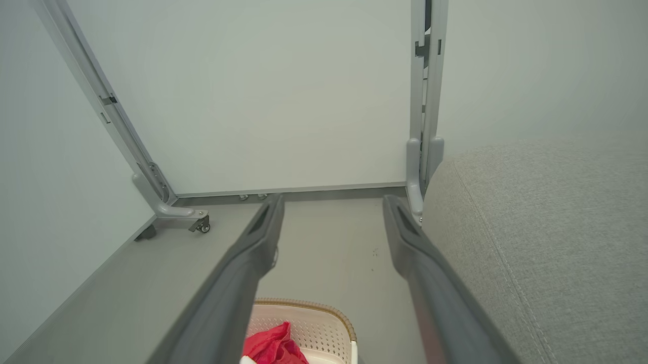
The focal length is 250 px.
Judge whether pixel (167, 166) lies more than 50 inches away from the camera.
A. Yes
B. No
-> B. No
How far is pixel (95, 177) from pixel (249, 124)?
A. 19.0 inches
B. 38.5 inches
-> A. 19.0 inches
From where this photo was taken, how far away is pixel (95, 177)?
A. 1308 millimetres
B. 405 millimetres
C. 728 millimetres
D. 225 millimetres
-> C. 728 millimetres
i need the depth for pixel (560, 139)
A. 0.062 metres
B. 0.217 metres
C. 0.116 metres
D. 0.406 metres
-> D. 0.406 metres
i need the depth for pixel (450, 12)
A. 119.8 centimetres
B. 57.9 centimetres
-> B. 57.9 centimetres
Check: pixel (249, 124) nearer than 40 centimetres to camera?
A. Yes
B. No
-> B. No
